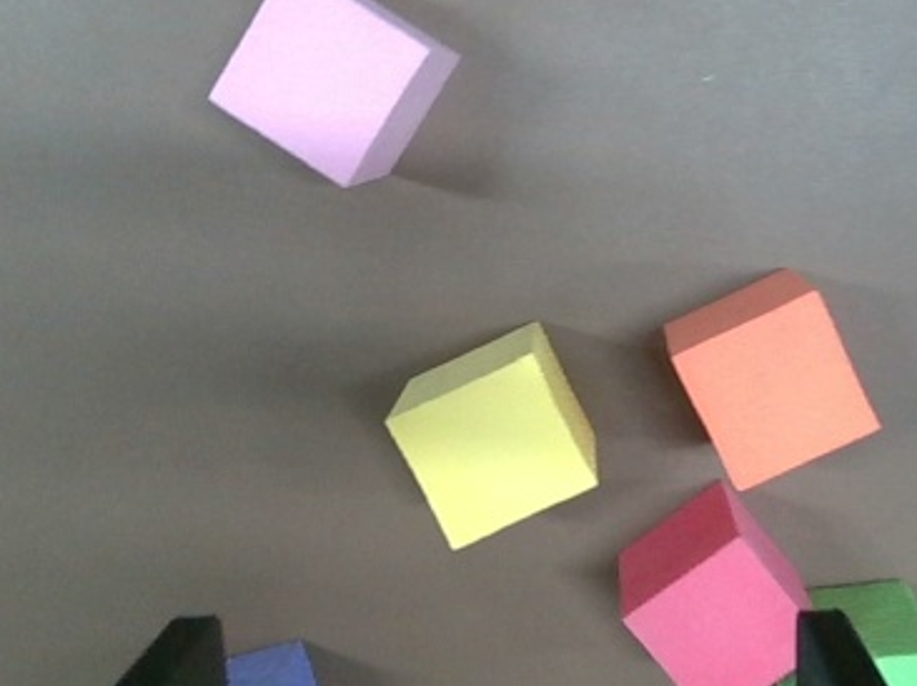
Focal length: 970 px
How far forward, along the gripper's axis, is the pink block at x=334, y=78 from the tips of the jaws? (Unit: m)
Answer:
0.198 metres
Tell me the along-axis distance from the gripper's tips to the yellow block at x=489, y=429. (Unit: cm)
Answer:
20.7 centimetres
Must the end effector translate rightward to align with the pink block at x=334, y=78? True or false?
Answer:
false
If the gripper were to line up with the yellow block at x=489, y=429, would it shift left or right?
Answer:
left
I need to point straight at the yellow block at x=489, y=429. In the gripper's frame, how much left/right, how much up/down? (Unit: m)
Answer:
0.021 metres to the left, 0.025 metres down
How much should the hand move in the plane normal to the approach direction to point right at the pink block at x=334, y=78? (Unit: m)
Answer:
0.074 metres to the left, 0.107 metres up
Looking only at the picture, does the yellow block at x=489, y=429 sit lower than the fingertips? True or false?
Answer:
false
